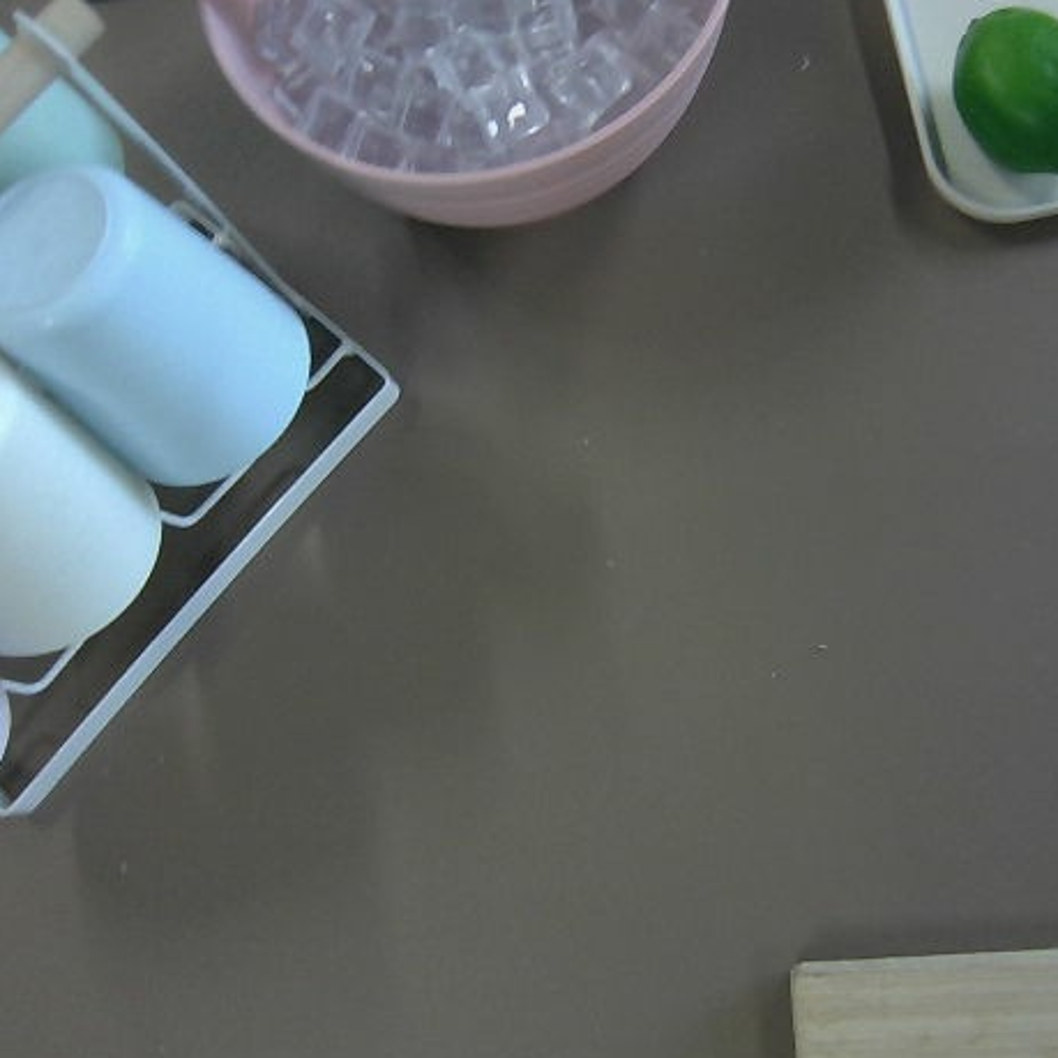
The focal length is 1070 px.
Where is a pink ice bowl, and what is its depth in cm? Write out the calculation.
Position in the image: (466, 102)
Edges: (254, 112), (681, 112)
Apparent span = 681 - 254 = 427 px
Real span ≈ 15.5 cm
Distance from the camera = focal length × real span / apparent span = 1070 × 15.5 / 427 = 38.8 cm
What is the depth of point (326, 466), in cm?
45.0
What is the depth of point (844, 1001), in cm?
37.9
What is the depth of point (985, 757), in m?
0.410
